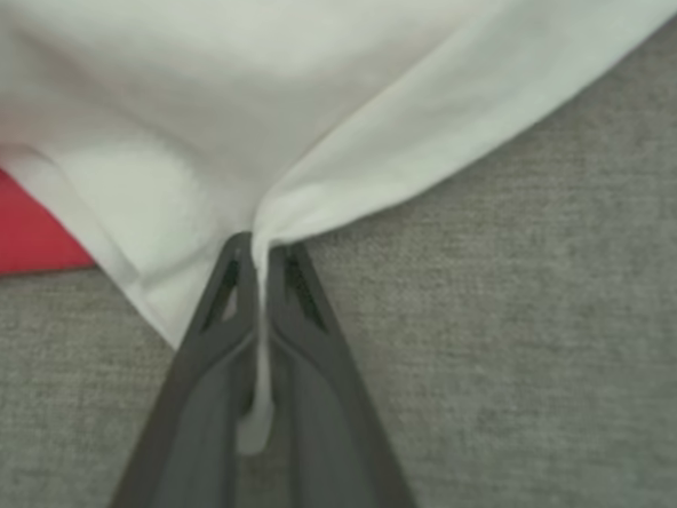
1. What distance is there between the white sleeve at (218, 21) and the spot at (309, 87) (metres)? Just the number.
0.015
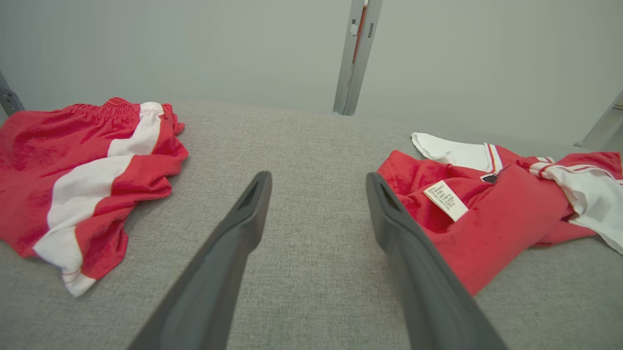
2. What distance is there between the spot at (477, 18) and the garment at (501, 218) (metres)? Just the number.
0.695
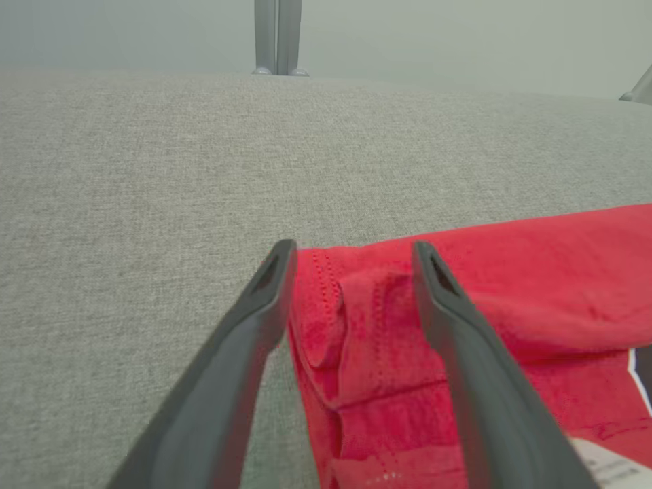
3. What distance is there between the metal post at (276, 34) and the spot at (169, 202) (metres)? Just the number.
0.500
